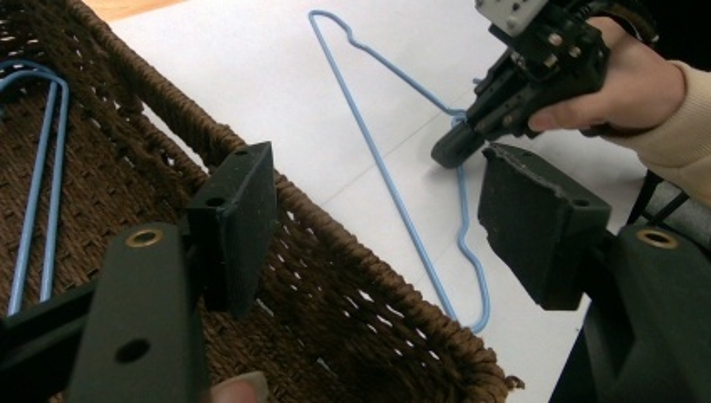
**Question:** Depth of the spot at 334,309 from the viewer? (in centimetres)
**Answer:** The spot at 334,309 lies at roughly 16 cm from the camera.

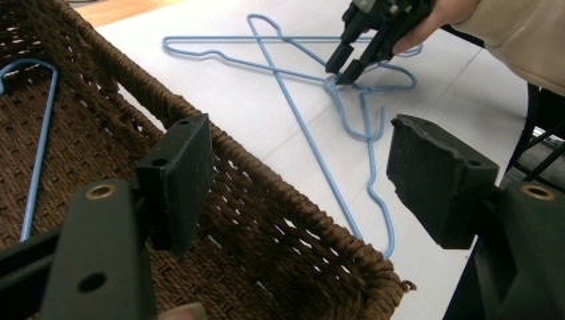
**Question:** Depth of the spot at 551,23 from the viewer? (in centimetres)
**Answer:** The spot at 551,23 lies at roughly 29 cm from the camera.

